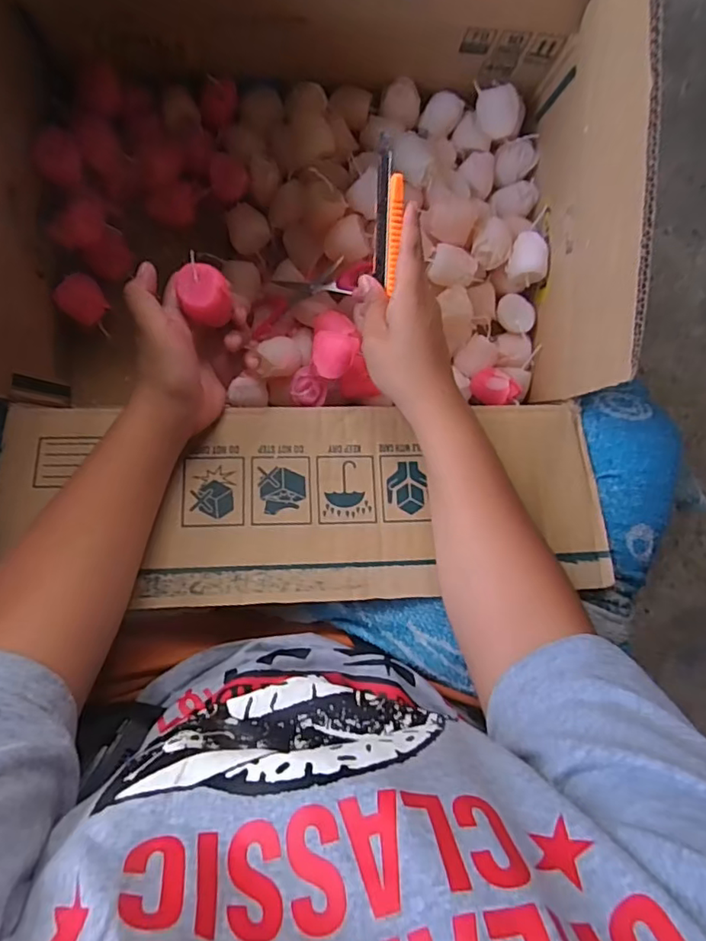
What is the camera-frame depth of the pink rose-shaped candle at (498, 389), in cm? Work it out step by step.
Edges: (469, 387), (521, 387)
Physical size across the line of sight ≈ 4.8 cm
Size in pixels = 521 - 469 = 52 px
Focal length ≈ 560 px
Depth = focal length × physical size / size in pixels = 560 × 4.8 / 52 = 51.7 cm
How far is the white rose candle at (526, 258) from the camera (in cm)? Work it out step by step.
Edges: (528, 230), (527, 287)
Physical size across the line of sight ≈ 5.2 cm
Size in pixels = √((528 - 527)² + (287 - 230)²) = 57 px
Depth = focal length × physical size / size in pixels = 560 × 5.2 / 57 = 51.1 cm
